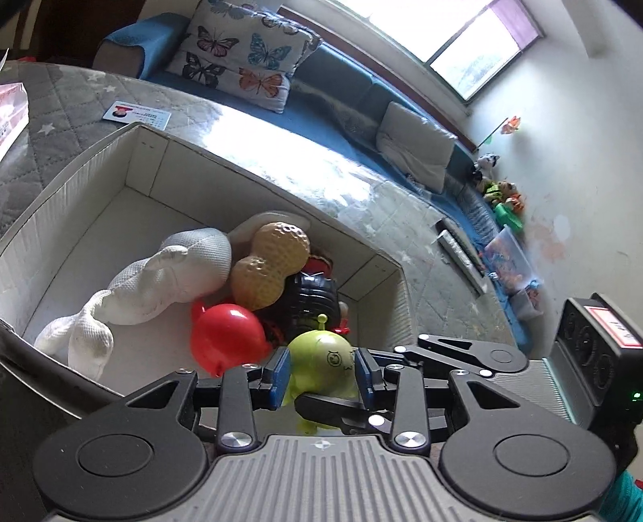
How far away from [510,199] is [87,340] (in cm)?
248.0

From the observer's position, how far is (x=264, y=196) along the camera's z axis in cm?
23.5

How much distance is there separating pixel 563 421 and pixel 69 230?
10.54 inches

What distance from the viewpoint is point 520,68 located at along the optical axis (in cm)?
186.3

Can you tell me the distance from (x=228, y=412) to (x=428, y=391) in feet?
0.212

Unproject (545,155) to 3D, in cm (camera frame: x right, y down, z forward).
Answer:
(173.6, -99.4, 171.8)

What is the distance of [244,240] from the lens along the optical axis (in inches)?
8.51

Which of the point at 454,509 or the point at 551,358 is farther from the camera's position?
the point at 551,358

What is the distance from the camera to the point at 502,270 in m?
1.705

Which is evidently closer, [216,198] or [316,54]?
[216,198]

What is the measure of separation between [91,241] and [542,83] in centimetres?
313.4

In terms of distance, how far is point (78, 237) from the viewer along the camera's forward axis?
0.168m

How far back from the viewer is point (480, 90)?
2273 millimetres

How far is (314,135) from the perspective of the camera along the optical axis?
1.291 m

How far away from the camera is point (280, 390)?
10.9 cm

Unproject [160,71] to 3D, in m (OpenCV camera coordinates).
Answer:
(-0.709, -0.911, 0.902)

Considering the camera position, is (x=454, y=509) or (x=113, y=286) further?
(x=113, y=286)

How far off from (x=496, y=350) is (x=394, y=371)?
13.2cm

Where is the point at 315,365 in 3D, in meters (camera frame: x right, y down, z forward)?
(-0.005, 0.048, 0.167)

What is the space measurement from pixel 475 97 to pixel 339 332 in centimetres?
323.4

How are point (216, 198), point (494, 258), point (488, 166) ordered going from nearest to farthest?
point (216, 198) < point (494, 258) < point (488, 166)

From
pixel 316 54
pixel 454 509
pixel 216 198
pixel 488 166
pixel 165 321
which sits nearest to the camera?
pixel 454 509

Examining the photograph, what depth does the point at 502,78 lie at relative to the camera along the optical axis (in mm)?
2052
